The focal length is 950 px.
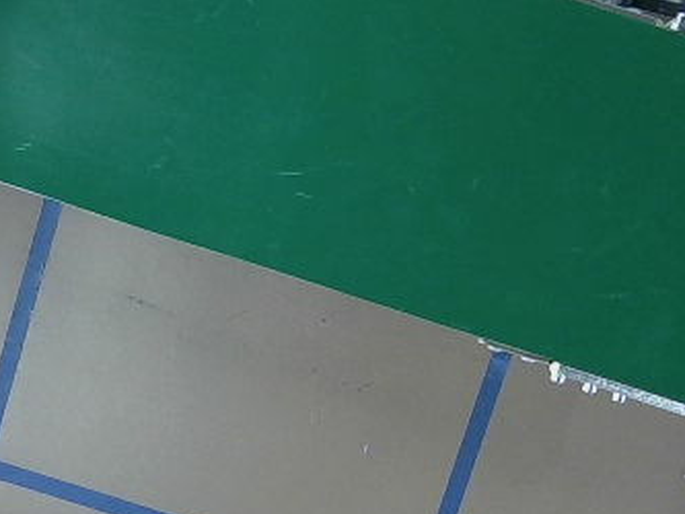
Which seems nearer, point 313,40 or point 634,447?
point 313,40

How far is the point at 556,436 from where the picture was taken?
1.606ft

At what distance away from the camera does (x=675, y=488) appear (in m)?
0.49

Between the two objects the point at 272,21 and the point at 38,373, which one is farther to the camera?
the point at 38,373

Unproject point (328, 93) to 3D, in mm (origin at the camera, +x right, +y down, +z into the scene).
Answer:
(-6, -70, 409)

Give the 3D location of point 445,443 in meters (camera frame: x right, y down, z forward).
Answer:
(0.053, 0.097, 0.492)

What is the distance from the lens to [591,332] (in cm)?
41.1

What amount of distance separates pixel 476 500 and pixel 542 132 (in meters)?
0.20

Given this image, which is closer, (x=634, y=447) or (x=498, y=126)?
(x=498, y=126)

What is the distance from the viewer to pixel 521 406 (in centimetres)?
48.9

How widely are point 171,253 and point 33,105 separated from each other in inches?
4.28

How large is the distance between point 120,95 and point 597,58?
8.04 inches

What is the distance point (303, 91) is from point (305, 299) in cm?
12.2

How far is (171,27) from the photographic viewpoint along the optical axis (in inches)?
16.16

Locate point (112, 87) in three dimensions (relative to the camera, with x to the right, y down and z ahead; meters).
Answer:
(-0.100, -0.074, 0.413)

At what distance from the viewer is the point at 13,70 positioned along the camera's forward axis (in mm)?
415

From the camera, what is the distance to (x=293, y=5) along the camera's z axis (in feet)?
1.34

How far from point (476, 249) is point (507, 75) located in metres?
0.07

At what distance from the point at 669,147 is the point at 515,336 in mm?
103

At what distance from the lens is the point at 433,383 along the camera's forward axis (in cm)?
48.9

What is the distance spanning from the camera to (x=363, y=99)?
40.9cm
